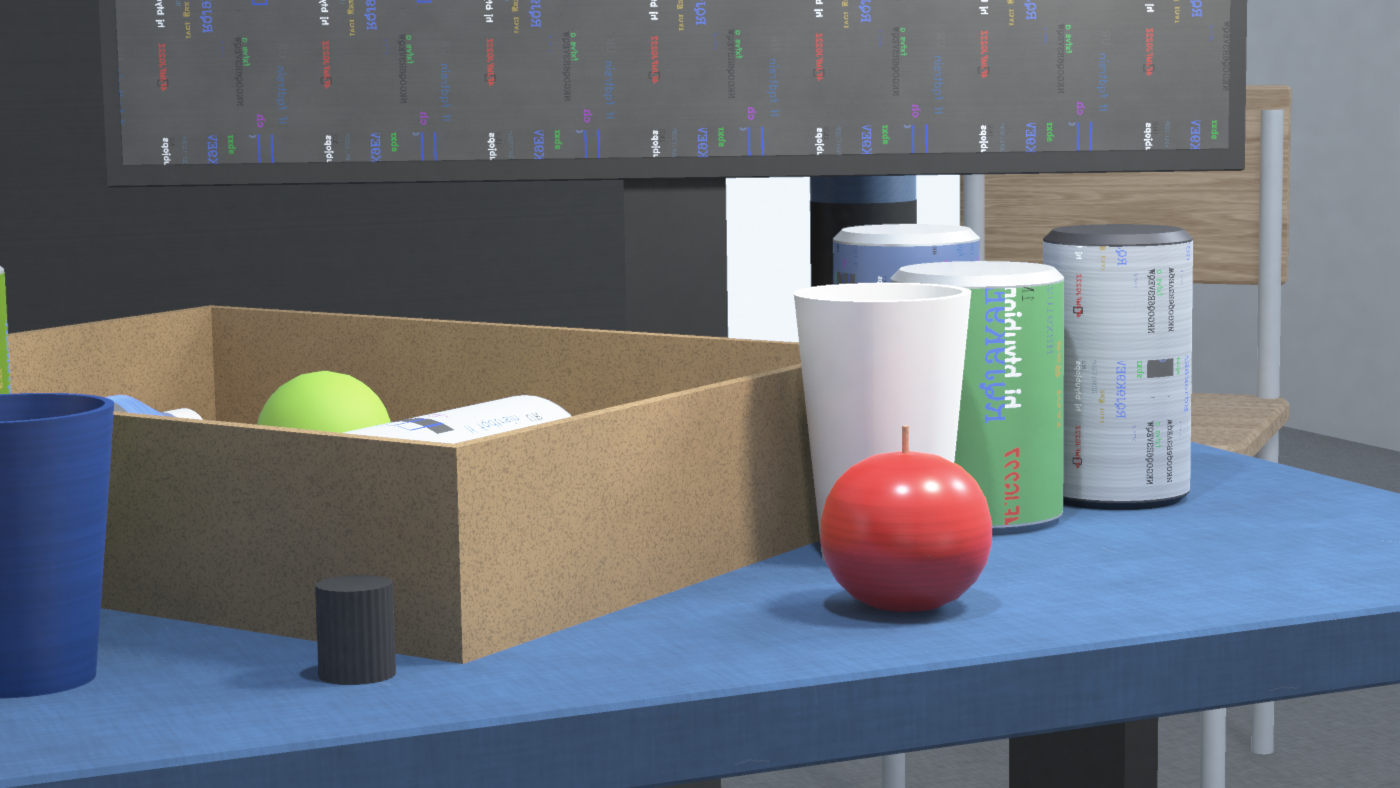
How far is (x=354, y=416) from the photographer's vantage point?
1.13 meters

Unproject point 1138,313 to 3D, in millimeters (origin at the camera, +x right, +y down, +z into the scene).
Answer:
(191, -35, 1117)

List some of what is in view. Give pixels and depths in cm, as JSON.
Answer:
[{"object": "cap", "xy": [355, 629], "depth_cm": 84.8}, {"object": "monitor", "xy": [666, 101], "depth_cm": 136.2}]

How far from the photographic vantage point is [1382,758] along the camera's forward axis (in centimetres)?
325.6

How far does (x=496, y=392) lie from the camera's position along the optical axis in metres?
1.23

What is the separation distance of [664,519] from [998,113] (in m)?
0.46

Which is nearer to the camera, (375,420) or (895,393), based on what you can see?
(895,393)

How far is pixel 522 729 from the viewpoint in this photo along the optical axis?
810 millimetres

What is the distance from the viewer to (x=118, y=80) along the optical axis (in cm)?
136.4

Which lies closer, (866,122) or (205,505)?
(205,505)

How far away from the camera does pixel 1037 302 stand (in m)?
1.07

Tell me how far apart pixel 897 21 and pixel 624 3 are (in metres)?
0.14

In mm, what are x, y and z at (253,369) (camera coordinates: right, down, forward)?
(-228, -13, 1312)

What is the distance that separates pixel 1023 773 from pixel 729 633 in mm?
1869

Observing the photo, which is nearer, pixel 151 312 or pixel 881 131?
pixel 881 131

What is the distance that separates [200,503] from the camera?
0.94m

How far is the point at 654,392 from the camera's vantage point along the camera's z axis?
1.18 metres

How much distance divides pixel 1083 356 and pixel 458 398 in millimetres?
308
